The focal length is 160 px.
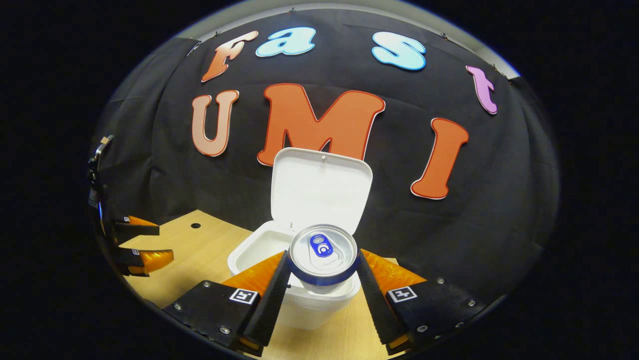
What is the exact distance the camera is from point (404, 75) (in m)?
0.309

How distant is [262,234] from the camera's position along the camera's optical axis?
0.292 metres

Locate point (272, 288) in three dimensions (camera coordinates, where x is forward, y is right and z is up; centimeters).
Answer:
(8.0, -3.2, -7.7)

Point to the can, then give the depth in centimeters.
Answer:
(323, 257), 11.5 centimeters

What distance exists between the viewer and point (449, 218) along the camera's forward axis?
443mm

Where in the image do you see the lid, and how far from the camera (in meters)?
(319,192), 0.306 meters

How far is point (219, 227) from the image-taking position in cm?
62.6

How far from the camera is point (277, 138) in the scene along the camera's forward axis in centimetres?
45.1

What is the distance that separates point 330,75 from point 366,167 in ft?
1.075

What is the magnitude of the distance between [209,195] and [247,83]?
573 millimetres

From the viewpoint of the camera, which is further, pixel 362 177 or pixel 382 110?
pixel 382 110

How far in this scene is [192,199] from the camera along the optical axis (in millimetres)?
672

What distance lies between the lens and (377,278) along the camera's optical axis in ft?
0.294

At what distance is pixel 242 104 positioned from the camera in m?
0.420

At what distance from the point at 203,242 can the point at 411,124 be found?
88.3 centimetres

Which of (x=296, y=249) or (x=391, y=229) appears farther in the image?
(x=391, y=229)

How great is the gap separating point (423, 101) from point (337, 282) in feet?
1.683

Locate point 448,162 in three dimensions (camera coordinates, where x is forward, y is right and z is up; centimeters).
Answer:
(37.7, 40.1, 8.0)

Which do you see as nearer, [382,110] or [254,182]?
[382,110]
